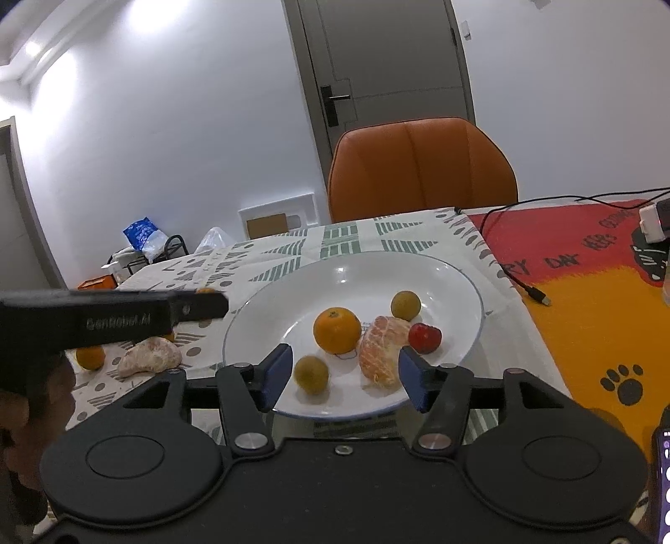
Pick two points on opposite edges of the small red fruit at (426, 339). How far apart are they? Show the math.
Real size: about 2.5 cm
Edge pixels: (408, 334), (440, 344)
Apparent size = sqrt((440 - 408)^2 + (344 - 334)^2) = 34 px
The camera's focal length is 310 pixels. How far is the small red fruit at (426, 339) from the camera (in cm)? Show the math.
Depth = focal length * real size / apparent size = 310 * 2.5 / 34 = 22.8 cm
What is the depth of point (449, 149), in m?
0.738
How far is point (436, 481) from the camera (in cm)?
4.5
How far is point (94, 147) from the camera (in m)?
1.594
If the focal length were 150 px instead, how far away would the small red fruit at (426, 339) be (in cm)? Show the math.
Depth = focal length * real size / apparent size = 150 * 2.5 / 34 = 11.0 cm
